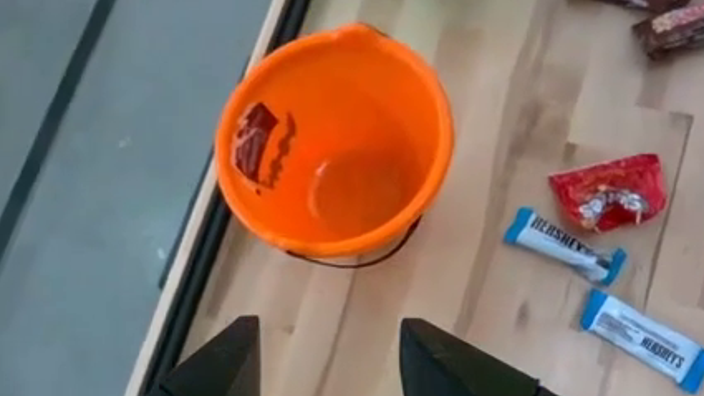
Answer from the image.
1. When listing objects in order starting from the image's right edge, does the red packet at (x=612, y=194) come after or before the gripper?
before
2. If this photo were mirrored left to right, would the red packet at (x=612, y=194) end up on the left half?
yes
